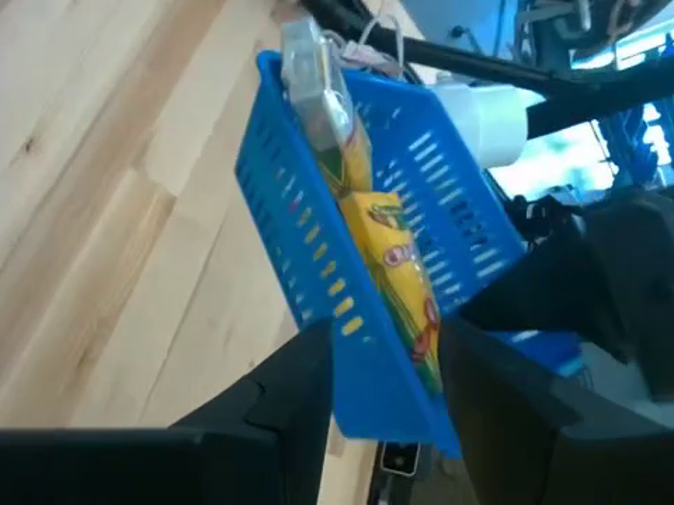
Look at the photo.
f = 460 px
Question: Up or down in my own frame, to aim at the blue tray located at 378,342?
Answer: down

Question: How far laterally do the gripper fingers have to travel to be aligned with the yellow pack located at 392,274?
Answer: 0.007 meters right

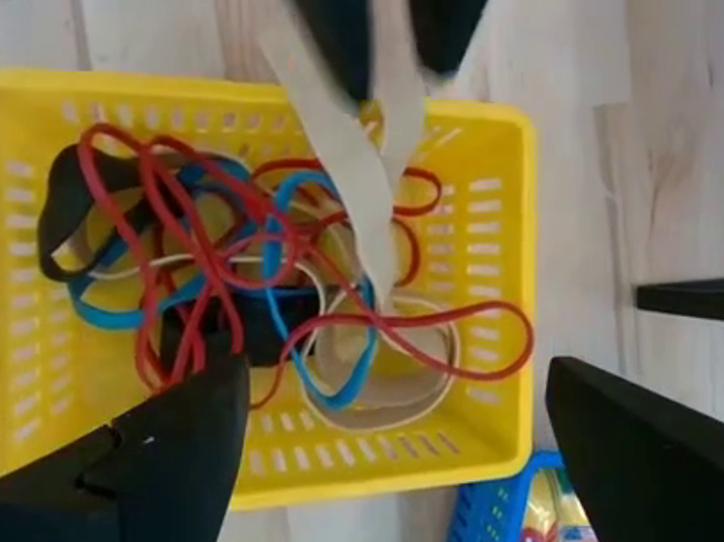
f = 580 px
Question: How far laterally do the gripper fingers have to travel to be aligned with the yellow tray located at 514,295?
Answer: 0.043 meters right

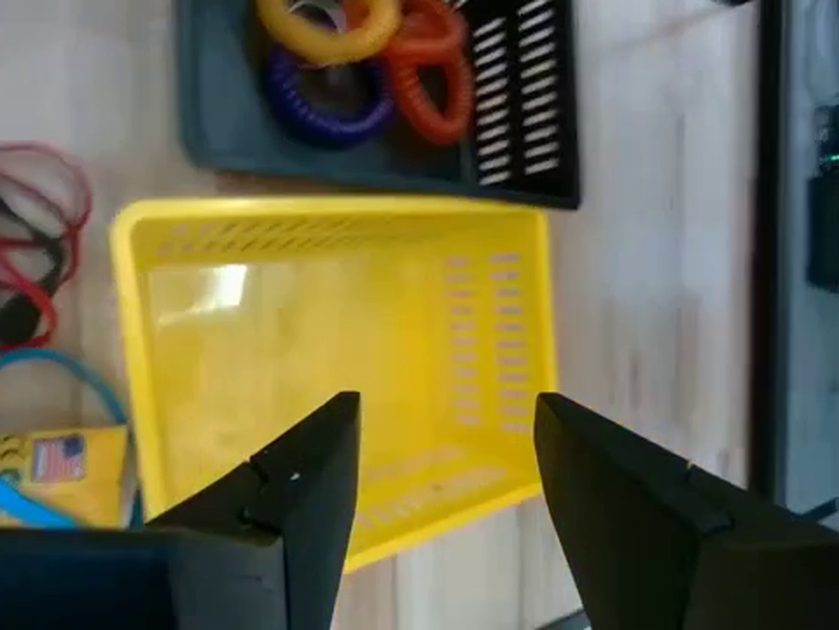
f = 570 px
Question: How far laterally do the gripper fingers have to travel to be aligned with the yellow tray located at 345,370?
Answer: 0.032 meters left

